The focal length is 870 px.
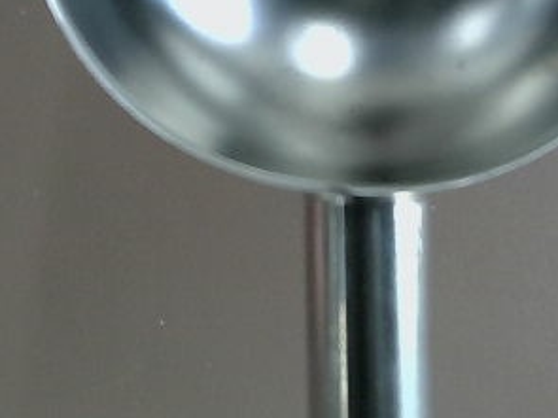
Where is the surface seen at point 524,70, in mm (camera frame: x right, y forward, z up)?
(38, 132, 21)

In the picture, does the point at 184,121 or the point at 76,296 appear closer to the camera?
the point at 184,121

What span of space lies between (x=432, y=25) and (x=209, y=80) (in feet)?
0.12

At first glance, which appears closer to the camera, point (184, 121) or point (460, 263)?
point (184, 121)

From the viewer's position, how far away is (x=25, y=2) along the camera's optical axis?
255 mm

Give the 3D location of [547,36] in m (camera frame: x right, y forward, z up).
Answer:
(0.042, 0.133, 0.027)

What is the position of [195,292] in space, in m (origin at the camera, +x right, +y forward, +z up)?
(-0.025, 0.264, -0.025)

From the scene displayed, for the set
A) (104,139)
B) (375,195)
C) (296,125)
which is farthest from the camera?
(104,139)

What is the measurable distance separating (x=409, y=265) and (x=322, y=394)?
1.8 cm

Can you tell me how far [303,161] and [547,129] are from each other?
0.04 meters

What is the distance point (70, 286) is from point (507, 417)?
5.35 inches

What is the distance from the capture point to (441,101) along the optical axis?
0.13 metres

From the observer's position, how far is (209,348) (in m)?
0.27

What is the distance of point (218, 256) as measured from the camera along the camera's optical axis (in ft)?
0.86

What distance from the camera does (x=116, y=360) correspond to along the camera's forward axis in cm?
26.6

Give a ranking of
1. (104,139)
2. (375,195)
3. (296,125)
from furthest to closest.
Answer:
(104,139) > (296,125) > (375,195)

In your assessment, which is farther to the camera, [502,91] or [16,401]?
[16,401]

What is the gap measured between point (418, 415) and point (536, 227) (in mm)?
168

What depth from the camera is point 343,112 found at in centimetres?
12.6

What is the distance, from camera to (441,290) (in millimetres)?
263

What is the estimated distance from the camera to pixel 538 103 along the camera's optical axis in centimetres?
13.0

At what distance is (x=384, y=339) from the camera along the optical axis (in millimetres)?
103

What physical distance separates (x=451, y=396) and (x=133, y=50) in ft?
0.58
